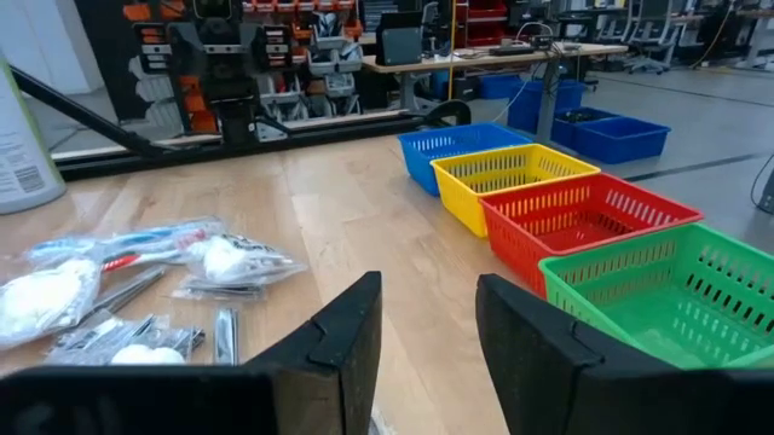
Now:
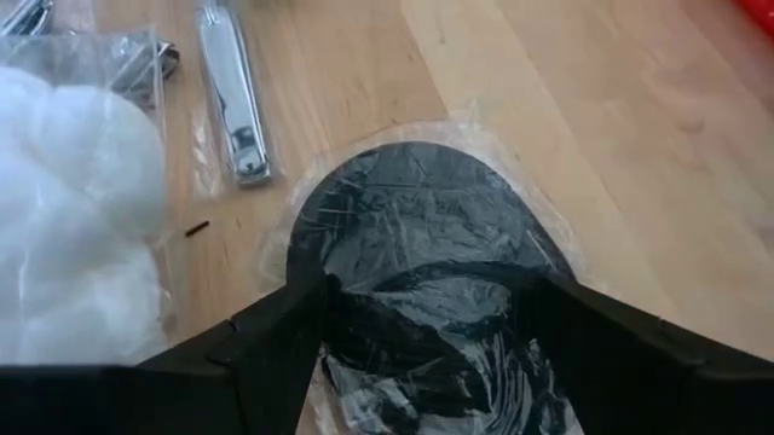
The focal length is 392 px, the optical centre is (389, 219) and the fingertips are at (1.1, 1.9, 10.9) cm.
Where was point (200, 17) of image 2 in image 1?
[217, 318]
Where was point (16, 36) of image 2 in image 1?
[136, 335]
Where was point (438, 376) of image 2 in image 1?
out of view
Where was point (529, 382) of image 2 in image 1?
out of view
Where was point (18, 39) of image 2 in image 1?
[137, 336]
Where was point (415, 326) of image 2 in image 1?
out of view
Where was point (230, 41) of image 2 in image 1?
[228, 326]
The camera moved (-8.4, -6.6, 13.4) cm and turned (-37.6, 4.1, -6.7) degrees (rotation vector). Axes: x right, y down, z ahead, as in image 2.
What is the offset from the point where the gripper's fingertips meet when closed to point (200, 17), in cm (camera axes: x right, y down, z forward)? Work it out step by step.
In image 1: (217, 318)
Lens distortion: small, but the parallax is too slight for a reliable depth
Estimated depth ≈ 14.4 cm
Right of the camera = (x − centre x) × depth ÷ focal length = (200 − 389) × 14.4 ÷ 392 = -6.9 cm
Down from the camera = (y − centre y) × depth ÷ focal length = (17 − 219) × 14.4 ÷ 392 = -7.4 cm
From the fingertips = (right, down, depth) − fingertips = (-6.9, -7.4, 14.4) − (1.1, 1.9, 10.9) = (-8.0, -9.3, 3.5) cm
Between the fingers? no
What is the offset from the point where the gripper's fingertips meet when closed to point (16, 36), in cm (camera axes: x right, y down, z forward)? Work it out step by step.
In image 1: (136, 335)
Lens distortion: small
Corrected for the turn = (136, 335) rotated by (37.6, -4.1, 6.7) degrees = (82, 30)
Parallax in x = 82 − 16 = 66 px
Pixels from centre = 82 − 389 = -307 px
Depth = (focal length × move right − pixels from centre × move ahead) ÷ parallax = (392 × (-8.4) − (-307) × 13.4) ÷ 66 = (-3292.8 − (-4113.8)) ÷ 66 = 821 ÷ 66 = 12.4 cm
Right of the camera = (x − centre x) × depth ÷ focal length = (16 − 389) × 12.4 ÷ 392 = -11.8 cm
Down from the camera = (y − centre y) × depth ÷ focal length = (36 − 219) × 12.4 ÷ 392 = -5.8 cm
From the fingertips = (right, down, depth) − fingertips = (-11.8, -5.8, 12.4) − (1.1, 1.9, 10.9) = (-12.9, -7.7, 1.5) cm
Between the fingers? no
